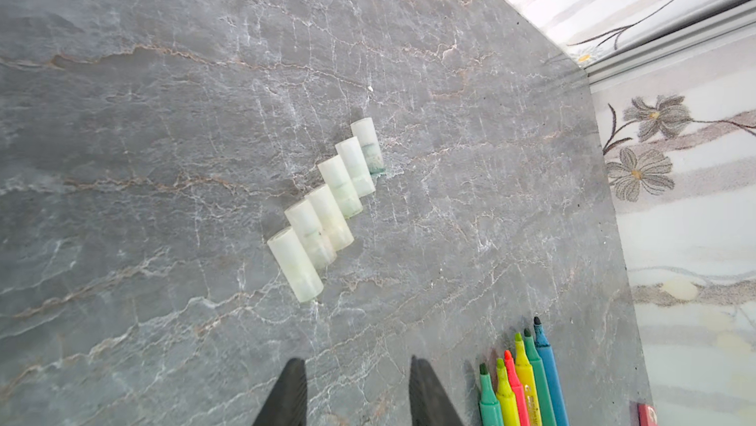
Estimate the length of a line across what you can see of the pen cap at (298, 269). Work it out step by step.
Actual span ≈ 3.7 cm
Edges: (278, 232), (313, 297)
Apparent span = √((313 − 278)² + (297 − 232)²) = 74 px
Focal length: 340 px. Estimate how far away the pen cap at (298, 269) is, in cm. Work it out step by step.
Depth = focal length × actual span / apparent span = 340 × 3.7 / 74 = 17.0 cm
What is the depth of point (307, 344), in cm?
18.6
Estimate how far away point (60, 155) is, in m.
0.13
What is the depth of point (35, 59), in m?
0.13
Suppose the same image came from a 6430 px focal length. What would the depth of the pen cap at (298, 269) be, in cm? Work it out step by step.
Depth = focal length × actual span / apparent span = 6430 × 3.7 / 74 = 321.5 cm
